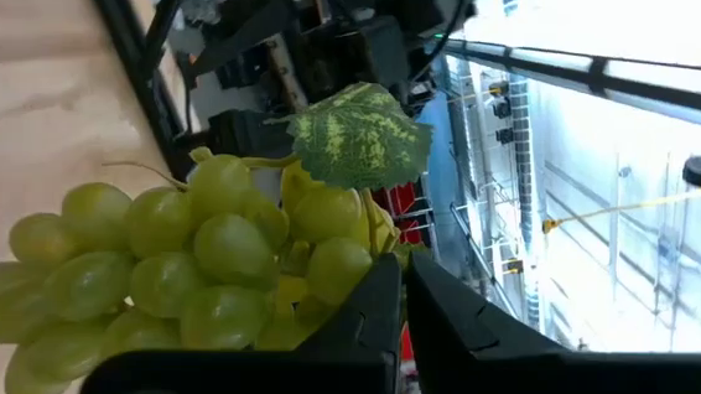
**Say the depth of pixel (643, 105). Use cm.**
Looks like 159.1 cm.

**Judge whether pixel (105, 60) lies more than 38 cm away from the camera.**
Yes

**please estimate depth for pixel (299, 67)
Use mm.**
Pixel (299, 67) sits about 304 mm away.

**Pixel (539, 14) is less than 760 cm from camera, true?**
Yes

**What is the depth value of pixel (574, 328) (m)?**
About 4.123 m from the camera.

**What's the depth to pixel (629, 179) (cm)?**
291.6 cm.

